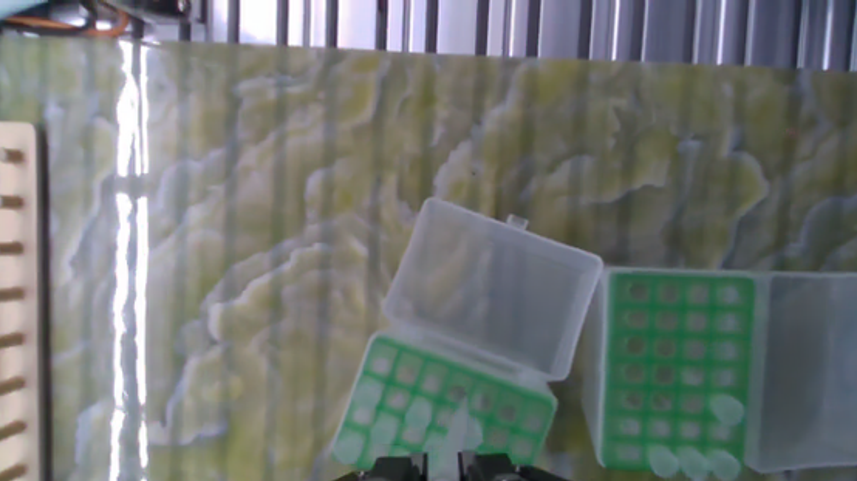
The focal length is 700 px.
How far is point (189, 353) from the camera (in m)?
0.587
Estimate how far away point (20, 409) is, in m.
0.589
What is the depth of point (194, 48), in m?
0.566
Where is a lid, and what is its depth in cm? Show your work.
Location: (819, 365)
Endpoints: (814, 465), (818, 274)
Apparent span = √((818 − 814)² + (465 − 274)²) = 191 px
Real span ≈ 13.4 cm
Depth = focal length × real span ÷ apparent span = 700 × 13.4 ÷ 191 = 49.1 cm
